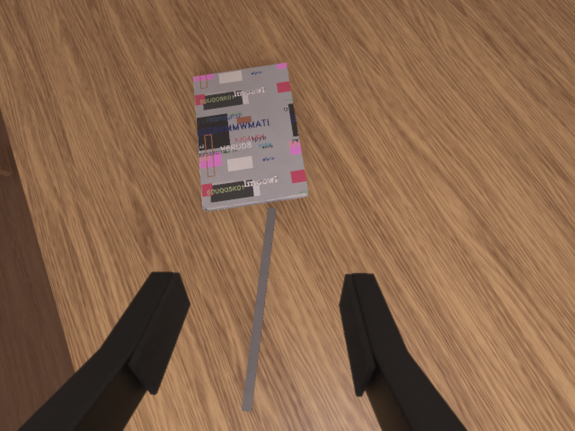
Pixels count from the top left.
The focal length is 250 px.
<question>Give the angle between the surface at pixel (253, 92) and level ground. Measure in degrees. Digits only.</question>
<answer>0</answer>
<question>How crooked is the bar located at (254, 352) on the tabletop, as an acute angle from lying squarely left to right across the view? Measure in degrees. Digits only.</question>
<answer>84</answer>
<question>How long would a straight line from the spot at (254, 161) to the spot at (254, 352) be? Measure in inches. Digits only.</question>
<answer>10.4</answer>
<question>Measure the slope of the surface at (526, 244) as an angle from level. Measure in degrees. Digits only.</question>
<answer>0</answer>
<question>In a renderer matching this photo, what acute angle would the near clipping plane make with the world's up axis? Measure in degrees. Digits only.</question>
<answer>77</answer>
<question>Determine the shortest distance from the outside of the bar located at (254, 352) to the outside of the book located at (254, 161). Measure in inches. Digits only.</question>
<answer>0.3</answer>
